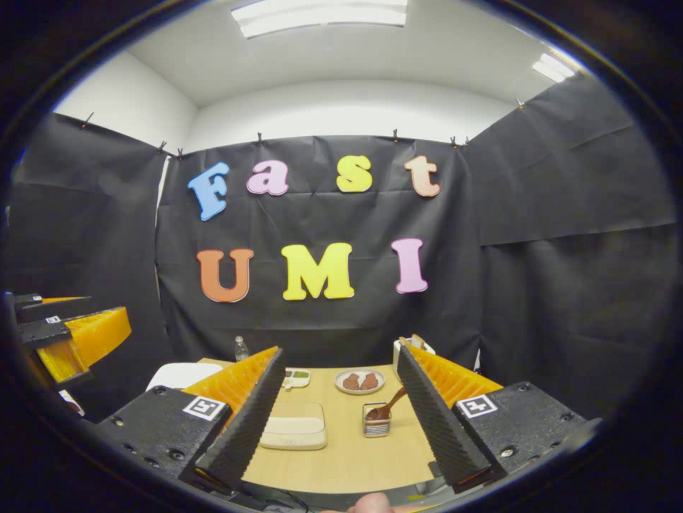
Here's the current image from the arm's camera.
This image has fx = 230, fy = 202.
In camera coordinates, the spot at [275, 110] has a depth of one thousand three hundred eighty-eight millimetres.
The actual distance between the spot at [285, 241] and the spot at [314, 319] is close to four hundred seventy-five millimetres.
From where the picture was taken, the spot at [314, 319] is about one thousand ninety-seven millimetres away.
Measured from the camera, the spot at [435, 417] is sixty-nine millimetres away.
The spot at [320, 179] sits one thousand two hundred fifteen millimetres from the camera.
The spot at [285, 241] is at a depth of one thousand one hundred forty-nine millimetres.
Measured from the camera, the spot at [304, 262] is one thousand one hundred forty-seven millimetres away.
